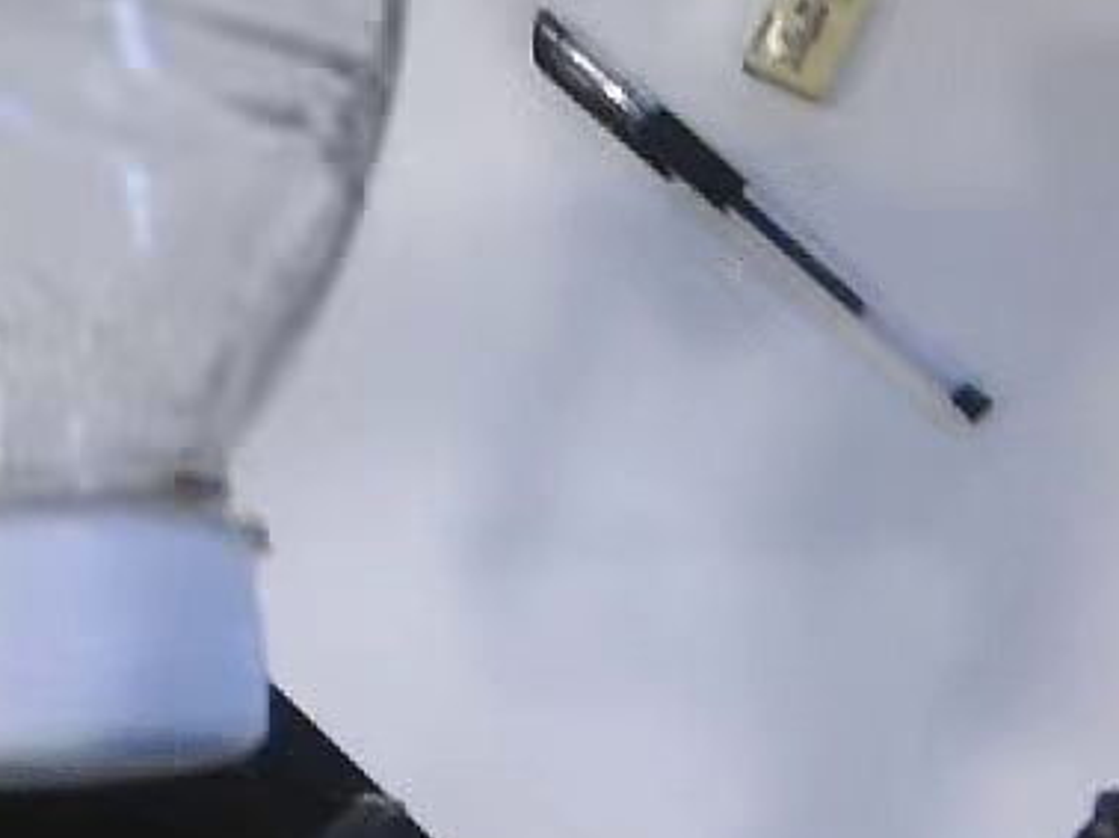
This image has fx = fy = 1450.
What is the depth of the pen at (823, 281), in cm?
36.3
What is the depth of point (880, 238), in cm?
36.6
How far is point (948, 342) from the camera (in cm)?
36.4
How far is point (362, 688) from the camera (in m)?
0.372
